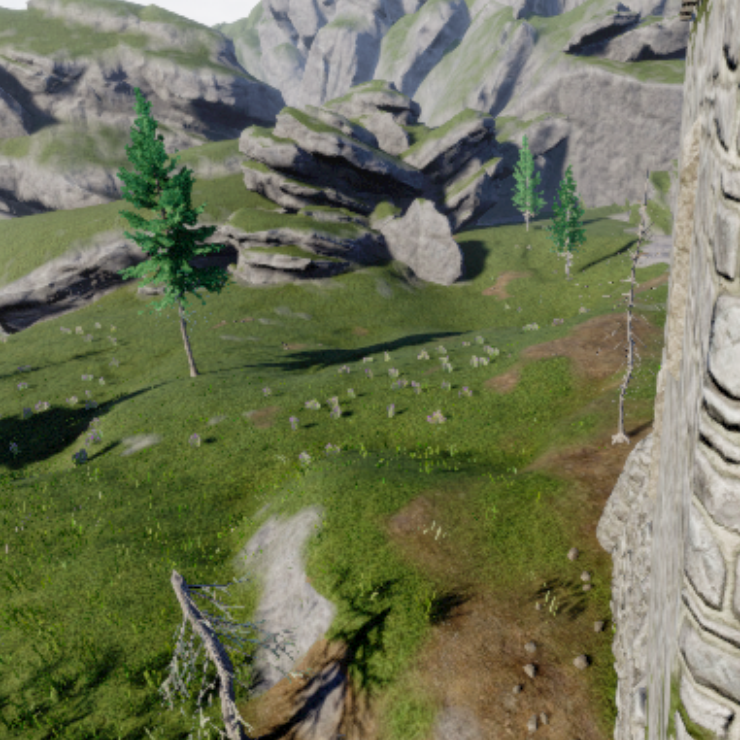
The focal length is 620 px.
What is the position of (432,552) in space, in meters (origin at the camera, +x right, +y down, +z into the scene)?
(1.66, 4.63, 15.84)

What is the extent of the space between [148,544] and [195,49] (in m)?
78.2

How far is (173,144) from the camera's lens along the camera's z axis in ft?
264

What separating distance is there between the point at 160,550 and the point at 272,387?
14.2 metres

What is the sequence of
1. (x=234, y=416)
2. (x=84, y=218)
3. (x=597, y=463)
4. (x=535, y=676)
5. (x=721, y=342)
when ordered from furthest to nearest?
(x=84, y=218)
(x=234, y=416)
(x=597, y=463)
(x=535, y=676)
(x=721, y=342)

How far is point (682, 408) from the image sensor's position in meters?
5.18

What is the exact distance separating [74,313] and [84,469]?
1373 inches

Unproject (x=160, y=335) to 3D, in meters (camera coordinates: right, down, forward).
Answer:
(-15.33, -2.68, 49.00)

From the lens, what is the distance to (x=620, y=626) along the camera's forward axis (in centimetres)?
1243

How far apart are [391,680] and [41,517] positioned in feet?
51.1

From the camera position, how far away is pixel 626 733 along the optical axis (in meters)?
9.17

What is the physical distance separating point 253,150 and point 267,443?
4527cm

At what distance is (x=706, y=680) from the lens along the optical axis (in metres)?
3.87

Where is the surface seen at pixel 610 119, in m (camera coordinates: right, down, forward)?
(30.26, -31.38, 73.67)

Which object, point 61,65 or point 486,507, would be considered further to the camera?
point 61,65

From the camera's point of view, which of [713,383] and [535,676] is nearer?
[713,383]

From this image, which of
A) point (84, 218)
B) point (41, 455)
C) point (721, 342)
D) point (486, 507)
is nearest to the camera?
point (721, 342)

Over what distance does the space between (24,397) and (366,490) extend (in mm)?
30459

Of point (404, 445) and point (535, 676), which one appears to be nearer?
point (535, 676)

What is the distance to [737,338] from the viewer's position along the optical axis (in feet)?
9.96

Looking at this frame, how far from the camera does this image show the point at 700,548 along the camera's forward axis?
3695 millimetres

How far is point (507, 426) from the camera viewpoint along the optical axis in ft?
80.7

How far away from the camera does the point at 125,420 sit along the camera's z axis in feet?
105
